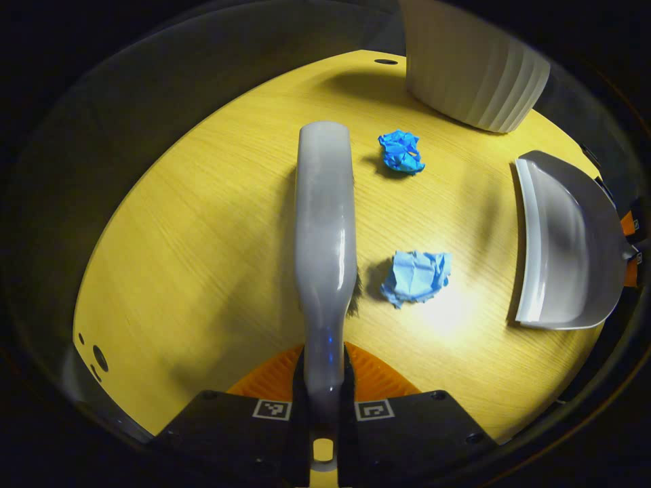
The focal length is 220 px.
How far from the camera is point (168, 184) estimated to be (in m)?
0.220

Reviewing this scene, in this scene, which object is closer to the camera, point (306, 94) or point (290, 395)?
point (290, 395)

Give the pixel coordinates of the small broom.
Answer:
(325, 224)

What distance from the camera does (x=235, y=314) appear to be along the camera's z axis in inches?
6.26

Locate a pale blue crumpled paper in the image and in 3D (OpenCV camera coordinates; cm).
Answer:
(416, 276), at (5.6, 2.3, 12.8)

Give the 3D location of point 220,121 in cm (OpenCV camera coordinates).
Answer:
(-15.9, -21.0, 25.3)

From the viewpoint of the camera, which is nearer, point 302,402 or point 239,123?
point 302,402

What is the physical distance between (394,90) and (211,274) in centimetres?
37.0

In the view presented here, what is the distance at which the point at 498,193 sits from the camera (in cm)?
16.5

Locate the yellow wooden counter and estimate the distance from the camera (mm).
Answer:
(190, 257), 181 mm

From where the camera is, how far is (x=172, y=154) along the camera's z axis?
0.793ft

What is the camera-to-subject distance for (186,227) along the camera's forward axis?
0.193 m

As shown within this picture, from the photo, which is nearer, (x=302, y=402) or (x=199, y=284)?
(x=302, y=402)

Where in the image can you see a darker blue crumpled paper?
(401,151)

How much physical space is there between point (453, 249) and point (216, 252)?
201 millimetres

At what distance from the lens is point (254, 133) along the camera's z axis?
228mm

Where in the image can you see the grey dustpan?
(559, 240)

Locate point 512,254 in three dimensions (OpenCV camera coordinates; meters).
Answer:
(0.169, 0.010, 0.144)

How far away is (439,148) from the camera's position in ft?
0.625

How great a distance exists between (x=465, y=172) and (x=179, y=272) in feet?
0.997

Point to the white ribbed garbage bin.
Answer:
(468, 74)

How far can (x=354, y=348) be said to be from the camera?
0.122 m

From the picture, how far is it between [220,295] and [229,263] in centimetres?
3.2
